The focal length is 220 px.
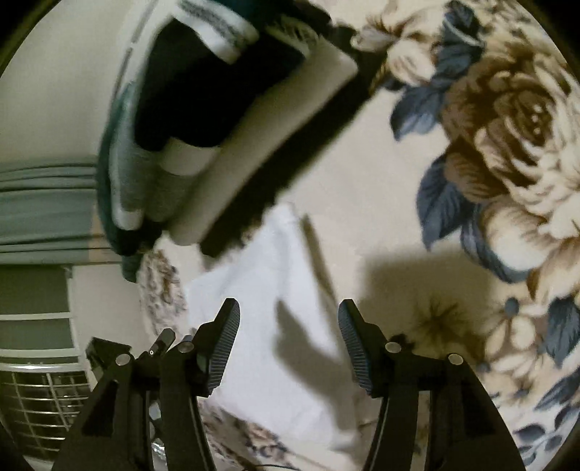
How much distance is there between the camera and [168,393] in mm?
50

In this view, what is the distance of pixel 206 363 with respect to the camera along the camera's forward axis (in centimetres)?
7.1

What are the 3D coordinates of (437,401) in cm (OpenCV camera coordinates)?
(5.1, 5.4, 5.0)

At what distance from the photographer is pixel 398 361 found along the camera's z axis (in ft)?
0.223

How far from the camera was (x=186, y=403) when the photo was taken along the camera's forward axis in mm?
48

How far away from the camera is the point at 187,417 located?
0.043 metres

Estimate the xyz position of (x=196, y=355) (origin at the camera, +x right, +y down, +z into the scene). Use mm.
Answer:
(-35, 42, 73)

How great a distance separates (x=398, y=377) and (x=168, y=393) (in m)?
0.076

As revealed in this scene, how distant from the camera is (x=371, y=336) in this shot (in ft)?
0.280

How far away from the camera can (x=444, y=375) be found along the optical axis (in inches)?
2.22

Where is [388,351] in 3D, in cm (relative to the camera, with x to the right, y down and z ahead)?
(3.9, 4.1, 7.4)

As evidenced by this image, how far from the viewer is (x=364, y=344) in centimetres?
8.2

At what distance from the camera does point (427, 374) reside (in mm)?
60
